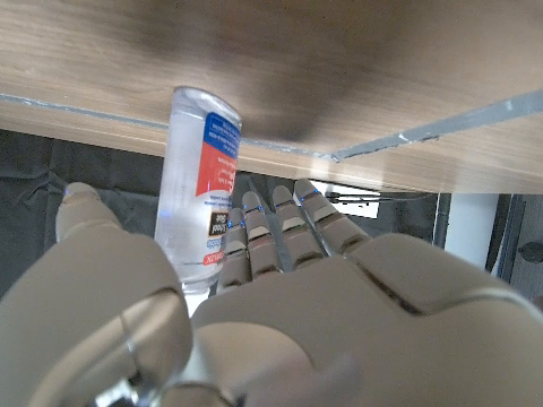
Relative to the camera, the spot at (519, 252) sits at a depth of 55 inches.
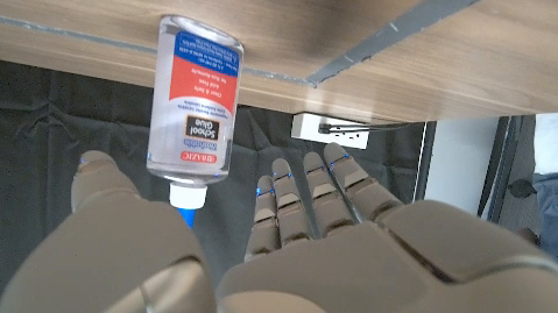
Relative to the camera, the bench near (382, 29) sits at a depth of 6 inches.
